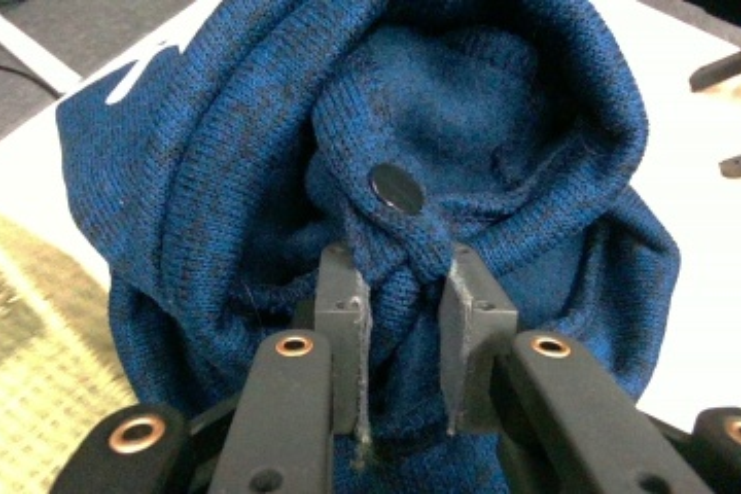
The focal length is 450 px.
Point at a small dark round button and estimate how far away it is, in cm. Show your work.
Location: (394, 190)
Edge pixels: (371, 171), (422, 205)
Apparent size = sqrt((422 - 371)^2 + (205 - 171)^2) = 61 px
Actual size ≈ 1.2 cm
Distance from the camera = focal length * actual size / apparent size = 450 * 1.2 / 61 = 8.9 cm
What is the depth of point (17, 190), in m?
0.357
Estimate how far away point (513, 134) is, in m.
0.109
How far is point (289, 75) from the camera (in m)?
0.087
